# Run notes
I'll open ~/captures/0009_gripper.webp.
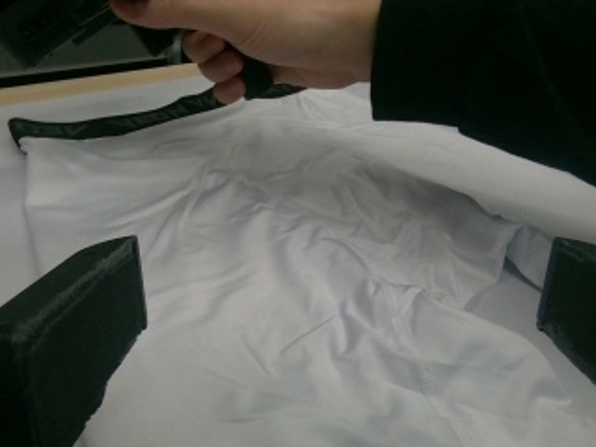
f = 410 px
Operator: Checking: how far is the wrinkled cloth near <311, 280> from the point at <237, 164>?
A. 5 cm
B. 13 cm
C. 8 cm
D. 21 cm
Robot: B. 13 cm
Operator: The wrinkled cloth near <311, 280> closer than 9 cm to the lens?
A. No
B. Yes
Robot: A. No
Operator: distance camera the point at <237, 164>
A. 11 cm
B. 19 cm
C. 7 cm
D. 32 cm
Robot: D. 32 cm
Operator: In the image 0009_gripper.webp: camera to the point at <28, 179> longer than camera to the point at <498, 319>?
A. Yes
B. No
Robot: A. Yes
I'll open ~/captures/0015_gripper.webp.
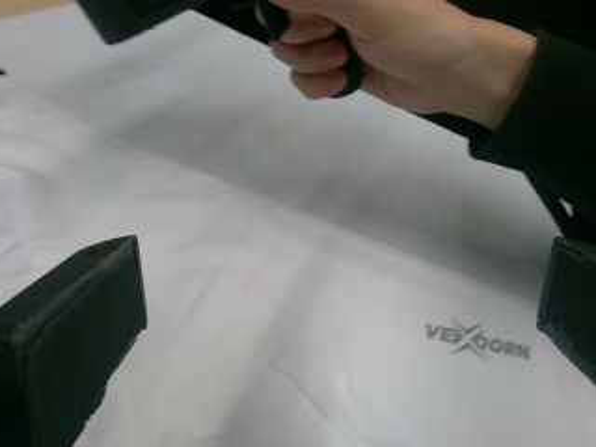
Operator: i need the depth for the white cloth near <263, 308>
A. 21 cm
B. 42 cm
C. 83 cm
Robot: A. 21 cm
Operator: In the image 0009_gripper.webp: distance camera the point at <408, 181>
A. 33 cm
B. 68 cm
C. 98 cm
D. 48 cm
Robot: A. 33 cm
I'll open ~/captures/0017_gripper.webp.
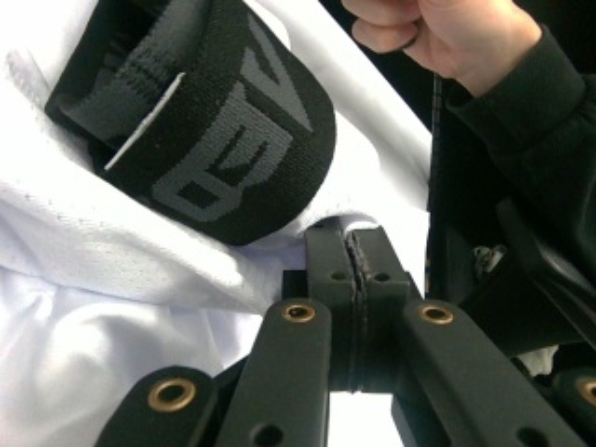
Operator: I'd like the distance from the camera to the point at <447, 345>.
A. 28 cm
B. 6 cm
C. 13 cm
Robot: B. 6 cm
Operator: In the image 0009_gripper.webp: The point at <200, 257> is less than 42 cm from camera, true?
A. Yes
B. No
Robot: A. Yes
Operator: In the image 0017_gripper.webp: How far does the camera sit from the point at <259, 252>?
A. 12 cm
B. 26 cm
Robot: A. 12 cm
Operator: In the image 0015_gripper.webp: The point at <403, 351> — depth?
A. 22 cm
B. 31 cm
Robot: A. 22 cm
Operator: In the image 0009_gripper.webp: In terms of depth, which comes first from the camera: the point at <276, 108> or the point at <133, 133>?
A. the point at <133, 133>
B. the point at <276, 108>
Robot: A. the point at <133, 133>
